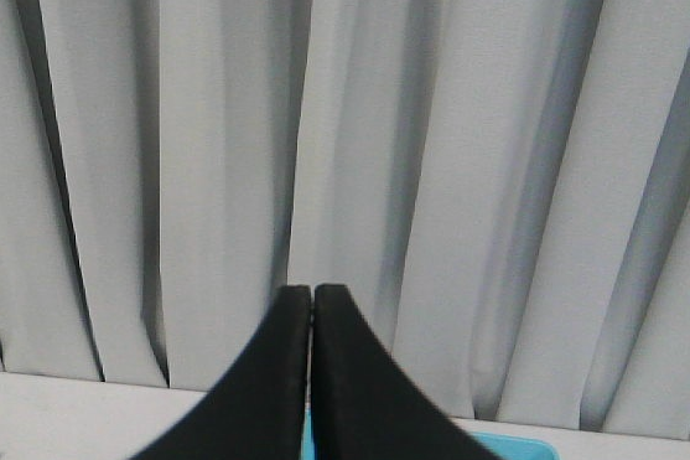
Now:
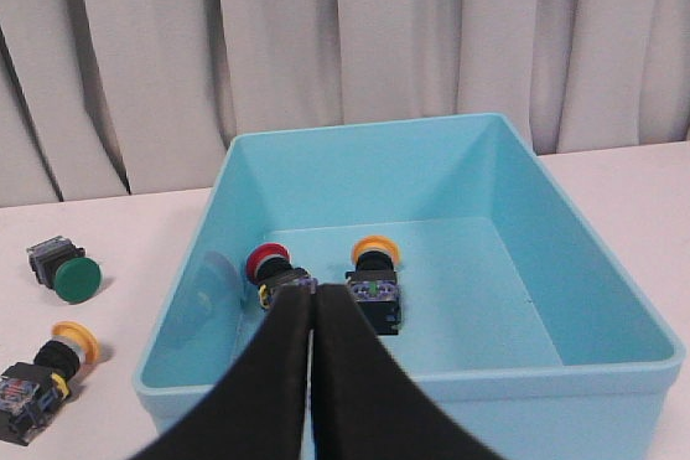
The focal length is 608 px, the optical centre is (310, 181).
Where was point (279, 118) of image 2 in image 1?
hidden
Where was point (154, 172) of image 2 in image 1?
[195, 374]
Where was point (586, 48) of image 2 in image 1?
[651, 349]
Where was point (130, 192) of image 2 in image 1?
[169, 386]
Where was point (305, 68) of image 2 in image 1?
hidden
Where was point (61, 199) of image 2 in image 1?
[102, 379]
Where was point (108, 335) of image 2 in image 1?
out of view
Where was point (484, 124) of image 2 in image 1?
[535, 451]
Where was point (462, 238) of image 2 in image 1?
out of view
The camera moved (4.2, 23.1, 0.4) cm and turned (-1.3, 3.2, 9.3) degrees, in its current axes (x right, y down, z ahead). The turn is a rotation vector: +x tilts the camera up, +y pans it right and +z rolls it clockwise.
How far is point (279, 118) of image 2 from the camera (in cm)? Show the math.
Same point in image 1: hidden, so can't triangulate
Estimated depth ~ 64.8 cm
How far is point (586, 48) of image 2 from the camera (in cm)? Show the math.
Same point in image 1: (651, 349)
Lens distortion: small
Corrected for the turn = (651, 349) rotated by (1.3, -3.2, -9.3) degrees = (627, 277)
Shift in y = 277 - 48 = 229 px
Pixels from centre = 277 - 181 = 96 px
Depth = (focal length * move down - pixels from centre * move ahead) / shift = (608 * 23.1 - 96 * 0.4) / 229 = (14044.8 - 38.4) / 229 = 14006.4 / 229 = 61.2 cm
